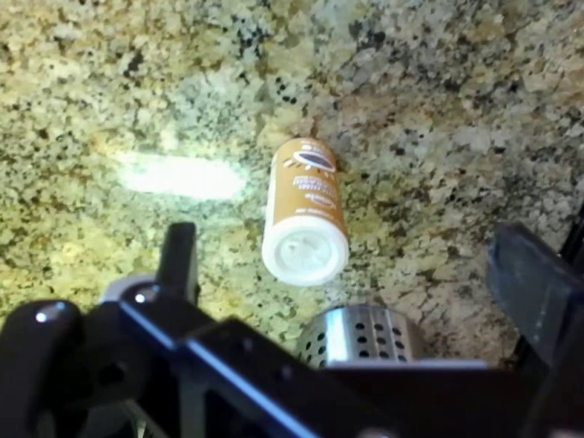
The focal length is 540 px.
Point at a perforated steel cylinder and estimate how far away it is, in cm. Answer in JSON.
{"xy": [367, 329], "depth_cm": 46.0}
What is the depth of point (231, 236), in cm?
46.0
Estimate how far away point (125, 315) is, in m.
0.109
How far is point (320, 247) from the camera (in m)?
0.314
